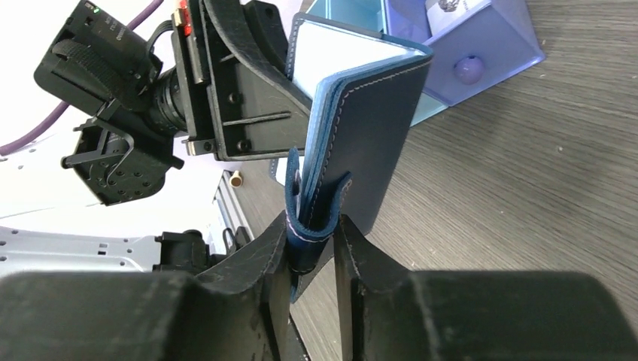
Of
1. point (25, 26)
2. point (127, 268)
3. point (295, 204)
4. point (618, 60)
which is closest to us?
point (295, 204)

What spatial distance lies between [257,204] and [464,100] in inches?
15.55

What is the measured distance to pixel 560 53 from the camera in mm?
212

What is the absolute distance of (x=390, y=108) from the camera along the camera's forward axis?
12.3 cm

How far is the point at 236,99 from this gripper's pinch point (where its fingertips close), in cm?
10.0

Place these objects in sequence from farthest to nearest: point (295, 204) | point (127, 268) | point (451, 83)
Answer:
point (127, 268) > point (451, 83) > point (295, 204)

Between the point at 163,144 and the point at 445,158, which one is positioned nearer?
the point at 445,158

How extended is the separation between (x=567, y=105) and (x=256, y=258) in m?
0.217

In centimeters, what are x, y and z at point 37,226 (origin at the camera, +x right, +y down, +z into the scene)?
(-56.3, 8.8, 63.9)

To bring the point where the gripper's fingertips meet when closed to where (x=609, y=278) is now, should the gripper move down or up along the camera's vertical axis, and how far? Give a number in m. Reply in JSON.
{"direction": "down", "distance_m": 0.035}

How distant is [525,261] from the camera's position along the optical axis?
8.07 inches

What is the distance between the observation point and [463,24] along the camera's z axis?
0.191m

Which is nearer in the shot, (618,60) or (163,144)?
(618,60)

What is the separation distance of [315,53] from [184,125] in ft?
0.438

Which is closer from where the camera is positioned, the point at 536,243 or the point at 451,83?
the point at 536,243

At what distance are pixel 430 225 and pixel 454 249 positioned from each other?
1.12 inches

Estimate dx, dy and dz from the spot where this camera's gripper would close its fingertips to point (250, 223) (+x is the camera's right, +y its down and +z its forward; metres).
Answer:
(-0.121, 0.058, 0.428)

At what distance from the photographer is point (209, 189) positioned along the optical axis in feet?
2.529

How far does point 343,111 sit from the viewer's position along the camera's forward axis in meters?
0.102

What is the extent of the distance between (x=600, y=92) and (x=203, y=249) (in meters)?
0.466

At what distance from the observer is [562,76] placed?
20.8 centimetres

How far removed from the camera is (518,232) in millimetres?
212

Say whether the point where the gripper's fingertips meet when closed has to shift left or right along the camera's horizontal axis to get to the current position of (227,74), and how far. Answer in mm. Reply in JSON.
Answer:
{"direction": "left", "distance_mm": 54}

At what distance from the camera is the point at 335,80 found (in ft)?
0.323

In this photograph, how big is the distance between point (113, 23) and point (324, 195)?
219 millimetres

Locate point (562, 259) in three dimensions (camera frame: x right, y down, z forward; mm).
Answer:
(142, 46, 189)

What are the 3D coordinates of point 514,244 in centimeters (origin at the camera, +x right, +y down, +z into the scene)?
(12.7, 4.1, 21.3)
